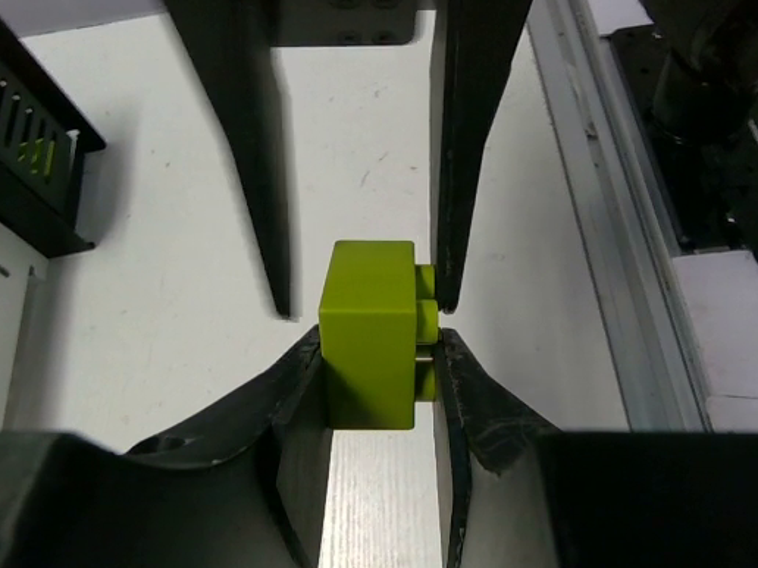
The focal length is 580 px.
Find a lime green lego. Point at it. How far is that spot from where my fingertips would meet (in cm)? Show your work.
Where the fingertips would meet: at (385, 340), depth ≈ 14.9 cm
Lime green lego: at (376, 307), depth ≈ 11.5 cm
Forward = object depth - fingertip depth = 11.5 - 14.9 = -3.4 cm
Right of the fingertips ≈ 0.0 cm
Down from the fingertips ≈ -1.0 cm
Total distance = sqrt(forward^2 + right^2 + down^2) = sqrt((-3.4)^2 + 0.0^2 + (-1.0)^2) = 3.5 cm
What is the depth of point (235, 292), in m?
0.392
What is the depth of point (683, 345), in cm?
33.7
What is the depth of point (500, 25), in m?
0.109
